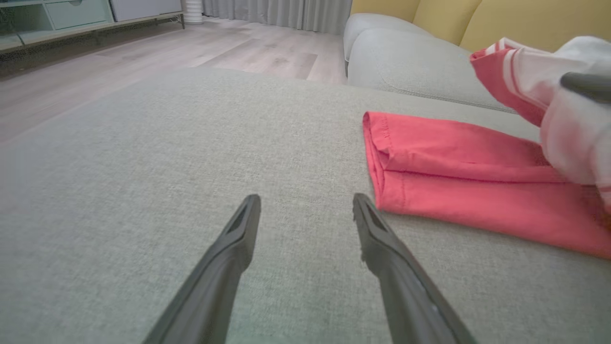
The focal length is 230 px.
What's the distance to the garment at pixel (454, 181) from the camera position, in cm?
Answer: Approximately 19 cm.
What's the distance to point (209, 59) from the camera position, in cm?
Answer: Approximately 165 cm.
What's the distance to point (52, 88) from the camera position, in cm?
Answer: Approximately 107 cm.
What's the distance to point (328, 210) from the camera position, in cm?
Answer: Approximately 17 cm.
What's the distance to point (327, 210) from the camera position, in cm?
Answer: Approximately 17 cm.
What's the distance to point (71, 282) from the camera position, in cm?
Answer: Approximately 12 cm.
